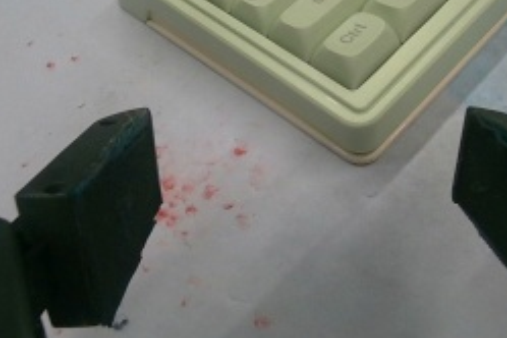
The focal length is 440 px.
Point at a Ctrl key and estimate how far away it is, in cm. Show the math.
Location: (359, 47)
Edges: (330, 76), (383, 22)
Size in the image = sqrt((383 - 330)^2 + (76 - 22)^2) = 76 px
True size: about 2.2 cm
Depth = focal length * true size / size in the image = 440 * 2.2 / 76 = 12.7 cm
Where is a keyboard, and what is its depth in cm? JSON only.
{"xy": [336, 15], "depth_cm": 13.8}
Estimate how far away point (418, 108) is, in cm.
14.4
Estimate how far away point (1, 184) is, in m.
0.169
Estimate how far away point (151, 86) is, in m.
0.179
